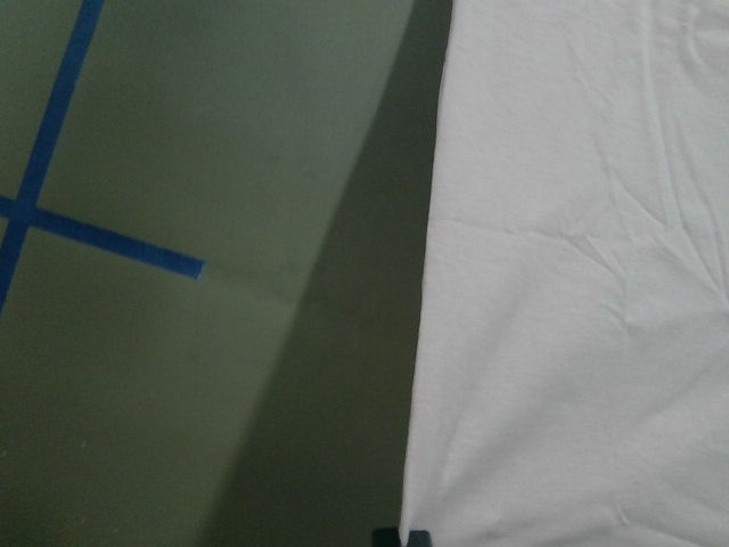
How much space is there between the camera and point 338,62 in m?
0.267

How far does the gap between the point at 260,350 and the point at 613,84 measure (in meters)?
0.223

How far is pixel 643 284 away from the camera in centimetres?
26.0

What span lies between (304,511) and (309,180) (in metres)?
0.169

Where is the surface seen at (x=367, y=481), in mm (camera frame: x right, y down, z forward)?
(1, 105, 272)

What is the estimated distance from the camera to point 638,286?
25.9 cm

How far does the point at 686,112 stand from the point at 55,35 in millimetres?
318

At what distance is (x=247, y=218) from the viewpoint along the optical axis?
0.877 feet

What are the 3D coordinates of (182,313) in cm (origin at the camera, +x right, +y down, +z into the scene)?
(-9.2, 1.9, 26.7)

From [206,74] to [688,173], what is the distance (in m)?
0.247

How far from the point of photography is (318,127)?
268mm

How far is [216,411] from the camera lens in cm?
26.9

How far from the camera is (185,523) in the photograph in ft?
0.882

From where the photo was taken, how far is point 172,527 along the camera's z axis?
269 millimetres

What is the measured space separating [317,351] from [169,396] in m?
0.078

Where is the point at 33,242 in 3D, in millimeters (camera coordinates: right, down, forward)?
(-165, -17, 263)

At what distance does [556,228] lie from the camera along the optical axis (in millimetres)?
258

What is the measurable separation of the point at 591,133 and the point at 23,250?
0.289 metres
